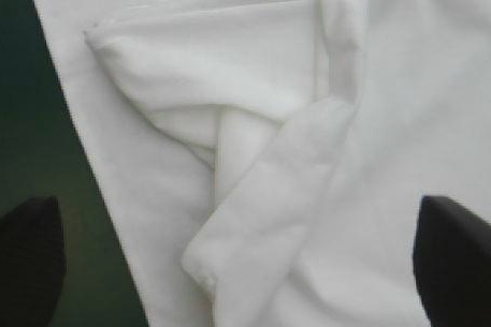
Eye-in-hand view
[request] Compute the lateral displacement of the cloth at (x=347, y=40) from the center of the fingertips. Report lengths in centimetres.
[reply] For the cloth at (x=347, y=40): 6.2 centimeters right.
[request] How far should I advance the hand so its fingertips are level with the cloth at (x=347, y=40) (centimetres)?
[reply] 19.0 centimeters from the fingertips.
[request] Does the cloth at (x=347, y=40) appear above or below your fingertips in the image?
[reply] The cloth at (x=347, y=40) appears above the fingertips in the image.
